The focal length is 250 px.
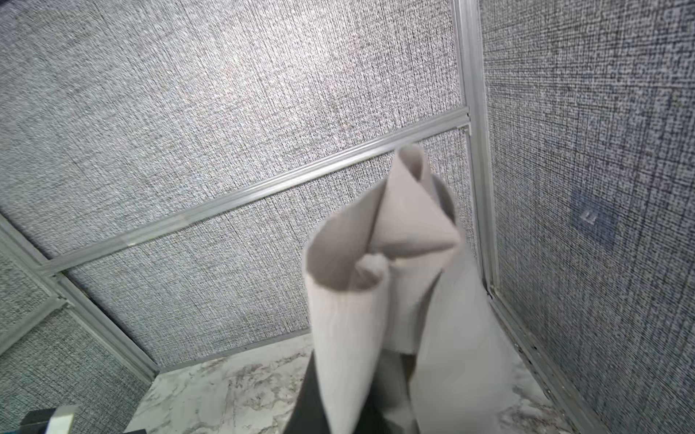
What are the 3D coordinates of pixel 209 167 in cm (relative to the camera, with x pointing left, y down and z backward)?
(34.4, -11.5, -59.1)

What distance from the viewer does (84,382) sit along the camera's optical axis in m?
0.718

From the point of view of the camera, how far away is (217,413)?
67.3cm

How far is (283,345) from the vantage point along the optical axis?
30.92 inches

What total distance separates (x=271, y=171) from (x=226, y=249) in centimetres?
27.9

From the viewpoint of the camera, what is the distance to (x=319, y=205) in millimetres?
655

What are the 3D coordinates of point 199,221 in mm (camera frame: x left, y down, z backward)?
(414, 11, -665)

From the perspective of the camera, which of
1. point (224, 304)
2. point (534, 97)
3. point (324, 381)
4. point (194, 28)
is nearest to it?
point (324, 381)

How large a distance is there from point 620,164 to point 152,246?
0.977 metres

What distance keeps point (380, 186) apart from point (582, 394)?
70.5 centimetres

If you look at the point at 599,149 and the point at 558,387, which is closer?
the point at 599,149

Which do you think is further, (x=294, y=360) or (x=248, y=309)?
(x=248, y=309)

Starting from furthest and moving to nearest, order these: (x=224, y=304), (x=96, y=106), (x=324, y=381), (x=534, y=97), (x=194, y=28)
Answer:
(x=224, y=304) > (x=96, y=106) > (x=194, y=28) > (x=534, y=97) > (x=324, y=381)

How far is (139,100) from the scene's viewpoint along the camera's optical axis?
514 mm

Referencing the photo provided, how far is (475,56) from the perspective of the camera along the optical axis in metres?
0.476

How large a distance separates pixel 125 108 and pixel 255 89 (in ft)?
0.977

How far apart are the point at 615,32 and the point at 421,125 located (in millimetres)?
315

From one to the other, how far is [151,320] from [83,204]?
41.9 cm

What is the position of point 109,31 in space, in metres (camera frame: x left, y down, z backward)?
(0.472, -0.344, -0.454)

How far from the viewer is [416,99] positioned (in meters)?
0.537

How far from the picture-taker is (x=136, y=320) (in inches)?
32.40

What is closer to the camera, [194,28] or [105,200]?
[194,28]

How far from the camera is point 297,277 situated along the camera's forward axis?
0.764 metres
